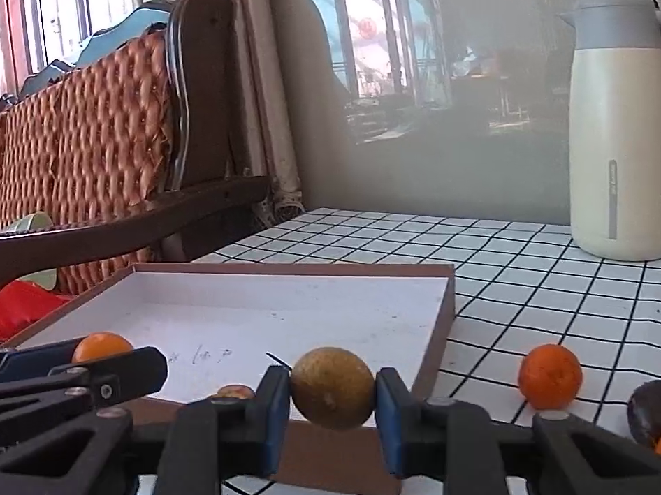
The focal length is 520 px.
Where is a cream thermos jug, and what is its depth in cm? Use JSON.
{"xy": [626, 111], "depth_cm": 43.3}
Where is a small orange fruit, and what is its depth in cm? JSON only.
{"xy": [548, 379], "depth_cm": 27.6}
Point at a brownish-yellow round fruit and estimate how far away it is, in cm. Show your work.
Location: (331, 382)
Edges: (332, 347), (332, 428)
Span in pixels = 428 - 347 = 81 px
Physical span ≈ 2.1 cm
Depth = focal length × physical span / span in pixels = 520 × 2.1 / 81 = 13.5 cm
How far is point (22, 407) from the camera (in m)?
0.118
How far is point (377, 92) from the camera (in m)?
0.767
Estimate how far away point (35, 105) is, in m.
1.182
